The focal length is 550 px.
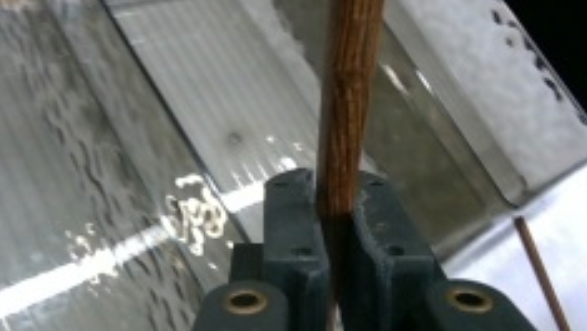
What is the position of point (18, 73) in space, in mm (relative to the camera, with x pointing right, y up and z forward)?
(-155, 52, 303)

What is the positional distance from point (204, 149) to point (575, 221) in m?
0.348

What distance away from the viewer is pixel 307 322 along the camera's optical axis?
0.077 meters

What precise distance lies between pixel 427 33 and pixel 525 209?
182 millimetres

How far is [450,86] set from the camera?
1.628 ft

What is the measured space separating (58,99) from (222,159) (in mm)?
106

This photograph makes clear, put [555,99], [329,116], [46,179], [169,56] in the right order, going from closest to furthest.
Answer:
1. [329,116]
2. [46,179]
3. [169,56]
4. [555,99]

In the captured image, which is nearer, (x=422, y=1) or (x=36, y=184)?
(x=36, y=184)

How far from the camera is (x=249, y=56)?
398 mm

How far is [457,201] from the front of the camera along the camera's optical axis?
33.4 centimetres

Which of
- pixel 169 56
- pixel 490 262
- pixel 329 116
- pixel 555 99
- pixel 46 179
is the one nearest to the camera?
pixel 329 116

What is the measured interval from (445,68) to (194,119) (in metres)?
0.264

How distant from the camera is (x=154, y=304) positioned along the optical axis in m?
0.261

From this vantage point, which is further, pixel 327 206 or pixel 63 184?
pixel 63 184

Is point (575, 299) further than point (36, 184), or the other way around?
point (575, 299)

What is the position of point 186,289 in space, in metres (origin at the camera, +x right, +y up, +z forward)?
(-0.045, -0.052, 0.227)

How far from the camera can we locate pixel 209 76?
37.1cm

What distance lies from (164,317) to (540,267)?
12.36 inches

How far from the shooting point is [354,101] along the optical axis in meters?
0.076

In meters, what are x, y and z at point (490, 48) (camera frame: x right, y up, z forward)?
(0.169, 0.100, 0.474)

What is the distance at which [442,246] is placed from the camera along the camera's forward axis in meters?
0.328

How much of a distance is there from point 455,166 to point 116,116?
20.0cm

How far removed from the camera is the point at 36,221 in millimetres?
271
